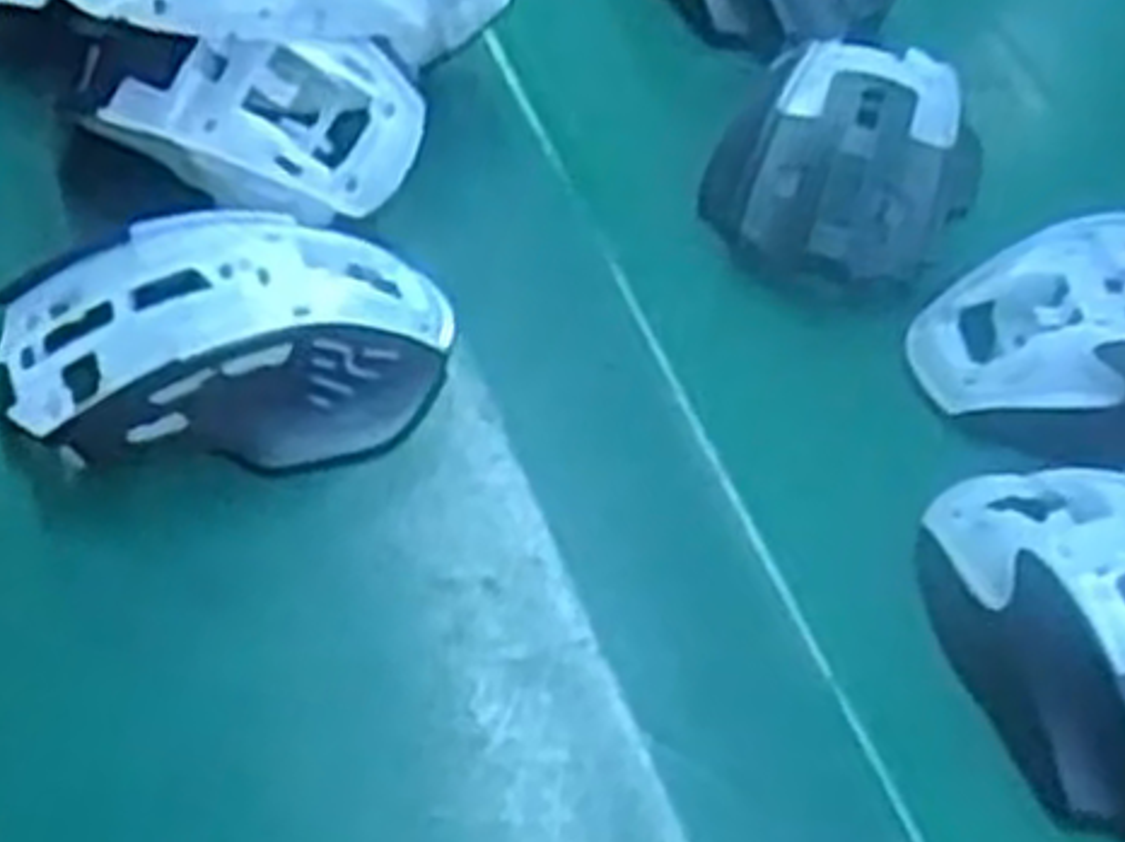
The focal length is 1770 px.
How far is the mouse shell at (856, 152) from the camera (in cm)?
53.2
